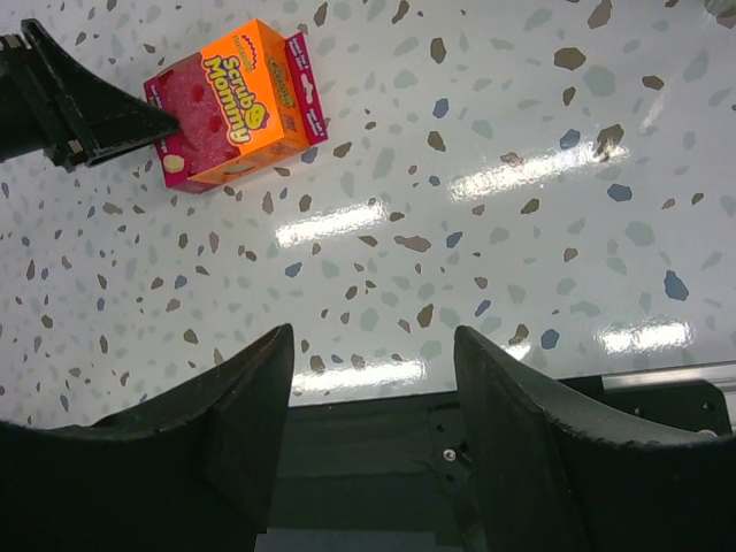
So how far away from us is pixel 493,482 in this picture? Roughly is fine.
10 cm
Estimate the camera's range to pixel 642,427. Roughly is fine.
7 cm
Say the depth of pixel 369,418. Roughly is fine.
39 cm
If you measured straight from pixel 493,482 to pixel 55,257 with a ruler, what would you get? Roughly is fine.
60 cm
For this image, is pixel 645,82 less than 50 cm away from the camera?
yes
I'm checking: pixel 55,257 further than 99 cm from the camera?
no
